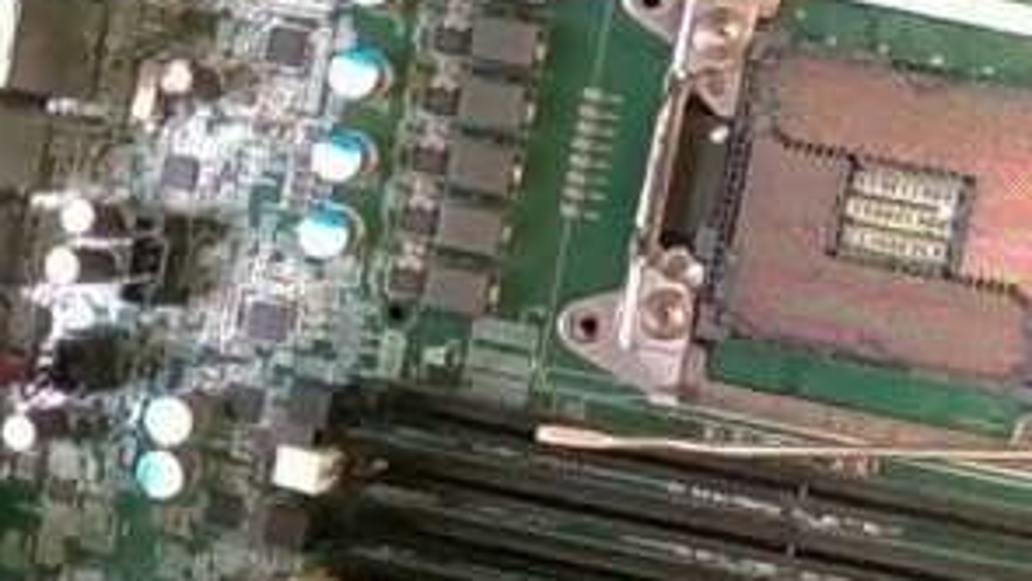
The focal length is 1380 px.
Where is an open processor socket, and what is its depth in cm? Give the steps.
Location: (900, 215)
Edge pixels: (875, 362), (928, 73)
Size in pixels = sqrt((928 - 875)^2 + (362 - 73)^2) = 294 px
True size ≈ 4.8 cm
Distance = focal length * true size / size in pixels = 1380 * 4.8 / 294 = 22.5 cm
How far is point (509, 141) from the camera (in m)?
0.230
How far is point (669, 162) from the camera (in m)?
0.228
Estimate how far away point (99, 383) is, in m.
0.231
